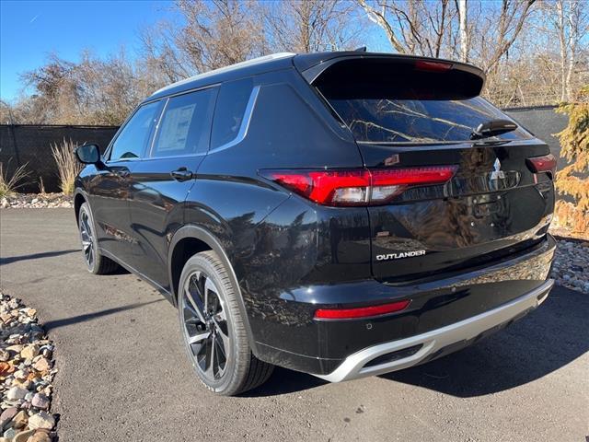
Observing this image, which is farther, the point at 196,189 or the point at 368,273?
the point at 196,189

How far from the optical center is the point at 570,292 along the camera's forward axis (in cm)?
430

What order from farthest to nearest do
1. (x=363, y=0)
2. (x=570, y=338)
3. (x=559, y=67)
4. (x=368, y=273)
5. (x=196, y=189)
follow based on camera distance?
(x=559, y=67) → (x=363, y=0) → (x=570, y=338) → (x=196, y=189) → (x=368, y=273)

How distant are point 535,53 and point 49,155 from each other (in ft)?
53.2

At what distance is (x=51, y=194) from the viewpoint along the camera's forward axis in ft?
41.5

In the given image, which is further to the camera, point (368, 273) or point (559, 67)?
point (559, 67)

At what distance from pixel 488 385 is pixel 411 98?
180cm

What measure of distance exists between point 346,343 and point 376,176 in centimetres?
74

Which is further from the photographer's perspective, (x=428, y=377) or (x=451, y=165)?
(x=428, y=377)

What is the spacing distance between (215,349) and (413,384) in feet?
4.08

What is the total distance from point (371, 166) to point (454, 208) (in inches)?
19.2

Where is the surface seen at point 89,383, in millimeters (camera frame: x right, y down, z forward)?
(-1332, 1057, 2938)

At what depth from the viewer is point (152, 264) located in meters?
3.52

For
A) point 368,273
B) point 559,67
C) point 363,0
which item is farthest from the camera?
point 559,67

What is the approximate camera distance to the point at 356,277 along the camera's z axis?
1.96 metres

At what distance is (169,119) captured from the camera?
3533 millimetres

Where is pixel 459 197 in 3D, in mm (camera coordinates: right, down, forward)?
(780, -111, 2133)

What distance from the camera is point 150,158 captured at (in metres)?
3.51

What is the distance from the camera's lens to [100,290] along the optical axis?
4.71 metres

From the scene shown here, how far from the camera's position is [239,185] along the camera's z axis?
2.35 meters

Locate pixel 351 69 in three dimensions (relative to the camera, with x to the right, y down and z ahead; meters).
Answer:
(0.29, -0.78, 2.32)

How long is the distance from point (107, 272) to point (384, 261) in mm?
4101

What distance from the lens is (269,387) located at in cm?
284
